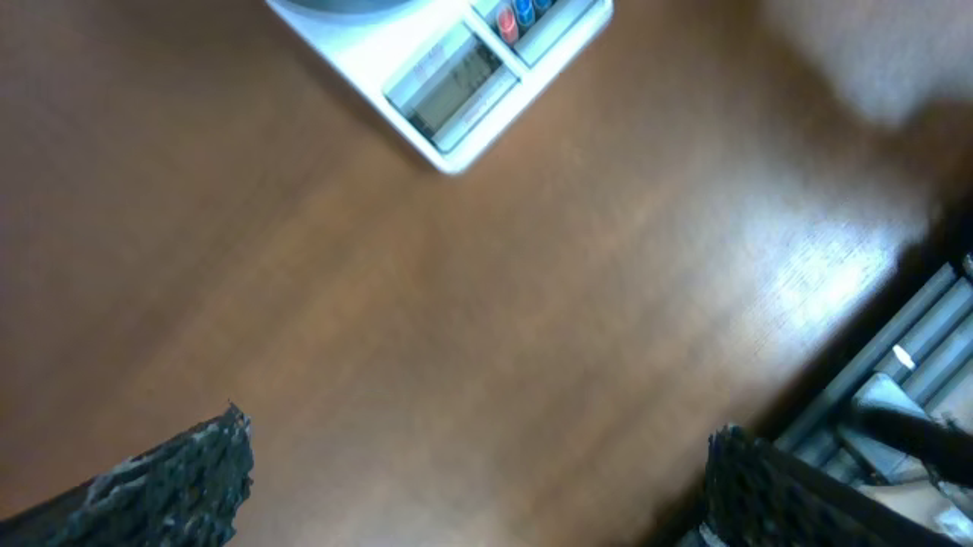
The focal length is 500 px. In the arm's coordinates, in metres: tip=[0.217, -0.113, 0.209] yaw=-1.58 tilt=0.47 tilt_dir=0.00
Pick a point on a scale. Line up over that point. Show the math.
Scale: at (450, 61)
Where the gripper would land: (486, 333)
Error right in the image ≈ -0.023 m
Error up in the image ≈ 0.165 m
Image right, in the arm's axes = (cos(yaw), sin(yaw)) = (cos(-1.58), sin(-1.58)) = (-0.009, -1.000)
Image up, in the arm's axes = (-sin(yaw), cos(yaw)) = (1.000, -0.009)
Move = error right × image right + error up × image up = -0.023 × (-0.009, -1.000) + 0.165 × (1.000, -0.009) = (0.165, 0.022) m
Goal = tip + move = (0.217, -0.113) + (0.165, 0.022) = (0.382, -0.091) m
Distance to move = √(0.165² + 0.022²) = 0.166 m
Already lined up (within 0.02 m)? 0.166 ≥ 0.02, so no
